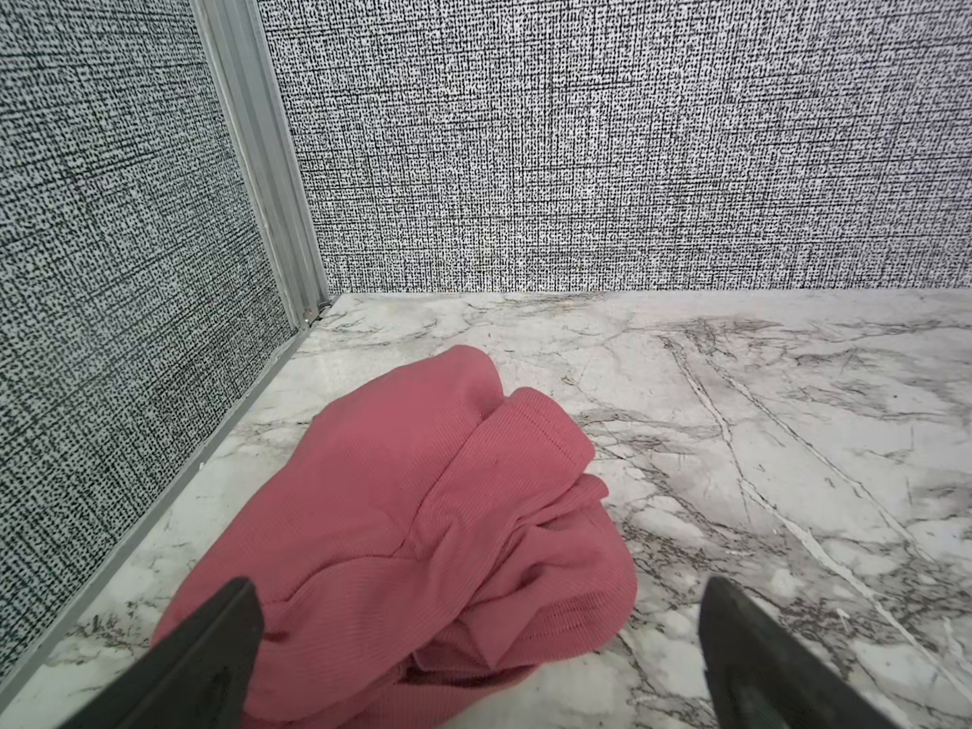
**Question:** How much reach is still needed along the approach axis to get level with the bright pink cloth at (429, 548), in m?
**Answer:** 0.090

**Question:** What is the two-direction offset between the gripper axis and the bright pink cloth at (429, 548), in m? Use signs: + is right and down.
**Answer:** [-0.018, 0.090]

